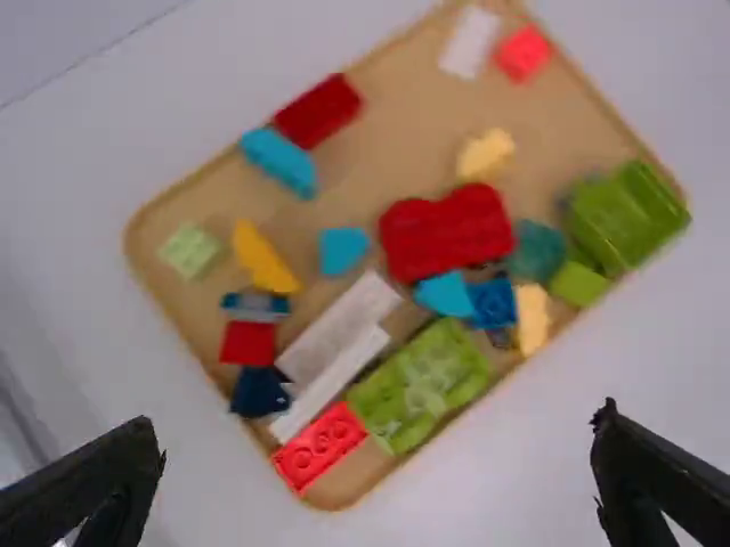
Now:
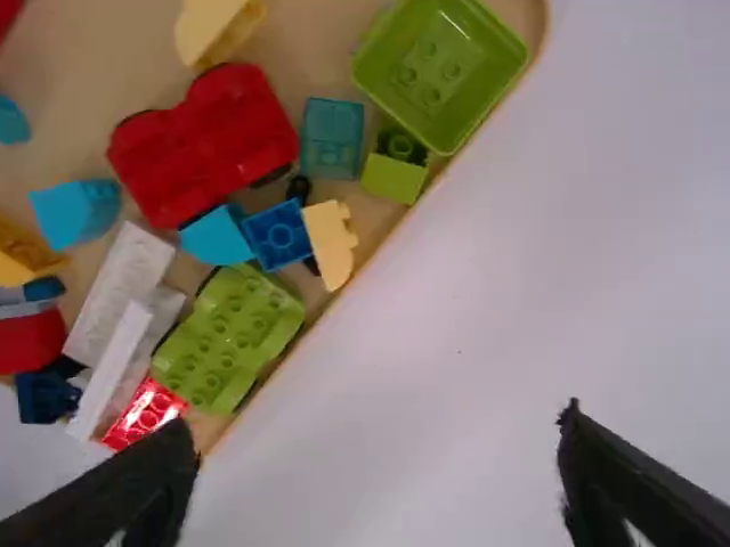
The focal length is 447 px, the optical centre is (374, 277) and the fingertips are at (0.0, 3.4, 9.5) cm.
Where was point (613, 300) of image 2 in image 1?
out of view
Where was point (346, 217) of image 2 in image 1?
[546, 299]
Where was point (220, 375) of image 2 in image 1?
[408, 413]
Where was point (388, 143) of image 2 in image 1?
[579, 258]
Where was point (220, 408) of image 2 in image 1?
[401, 444]
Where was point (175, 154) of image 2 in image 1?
[429, 230]
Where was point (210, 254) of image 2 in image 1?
[443, 303]
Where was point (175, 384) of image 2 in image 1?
[368, 411]
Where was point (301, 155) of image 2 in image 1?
[511, 254]
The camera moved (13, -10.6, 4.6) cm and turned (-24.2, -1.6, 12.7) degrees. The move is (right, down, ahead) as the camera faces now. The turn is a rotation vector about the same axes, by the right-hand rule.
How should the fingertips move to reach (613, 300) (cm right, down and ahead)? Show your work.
In image 1: out of view, so can't triangulate
Estimated depth ≈ 28.7 cm
Right of the camera = (x − centre x) × depth / focal length = (613 − 374) × 28.7 / 447 = 15.3 cm
Down from the camera = (y − centre y) × depth / focal length = (300 − 277) × 28.7 / 447 = 1.5 cm
Offset = (right, down, depth) − fingertips = (15.3, 1.5, 28.7) − (0.0, 3.4, 9.5) = (15.3, -1.9, 19.2) cm
Between the fingers? no
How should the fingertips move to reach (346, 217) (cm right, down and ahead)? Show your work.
In image 1: (546, 299)
Lens distortion: small
Corrected for the turn = (546, 299) rotated by (24.2, 1.6, -12.7) degrees = (556, 57)
Disparity in x = 556 − 346 = 210 px
Pixels from centre = 556 − 374 = 182 px
Depth = (focal length × move right − pixels from centre × move ahead) / disparity = (447 × 13 − 182 × 4.6) / 210 = (5811 − 837.2) / 210 = 4973.8 / 210 = 23.7 cm
Right of the camera = (x − centre x) × depth / focal length = (346 − 374) × 23.7 / 447 = -1.5 cm
Down from the camera = (y − centre y) × depth / focal length = (217 − 277) × 23.7 / 447 = -3.2 cm
Offset = (right, down, depth) − fingertips = (-1.5, -3.2, 23.7) − (0.0, 3.4, 9.5) = (-1.5, -6.6, 14.2) cm
Between the fingers? no
